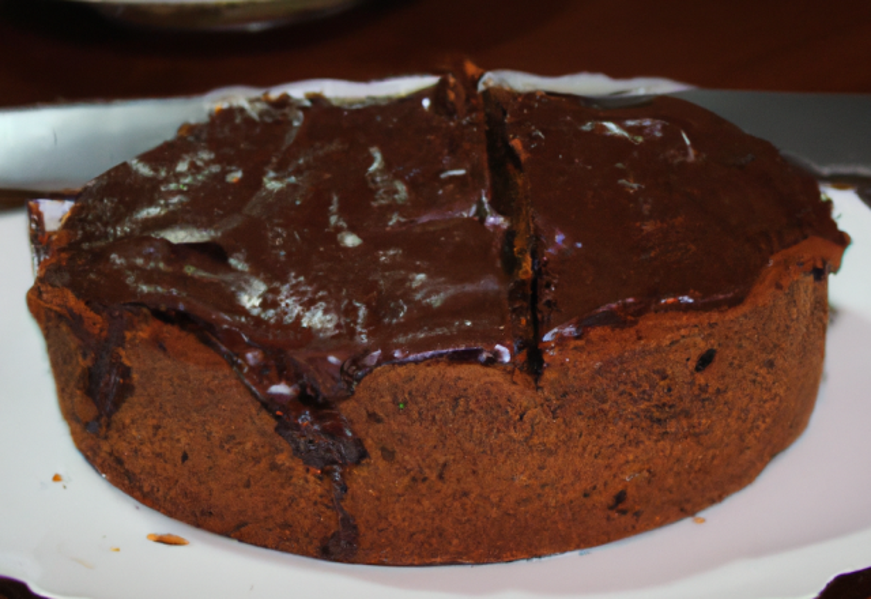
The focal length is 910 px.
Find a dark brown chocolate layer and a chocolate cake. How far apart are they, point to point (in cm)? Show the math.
Dark brown chocolate layer: pixel (422, 234), depth ≈ 24.7 cm
Chocolate cake: pixel (437, 320), depth ≈ 23.3 cm
Difference across the image ≈ 2.3 cm
Depth difference = 24.7 − 23.3 = 1.4 cm
Total distance = √(difference across the image² + depth difference²) = √(2.3² + 1.4²) = 2.7 cm
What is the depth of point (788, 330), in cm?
26.7
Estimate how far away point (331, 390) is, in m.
0.239
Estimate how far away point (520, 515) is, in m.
0.257
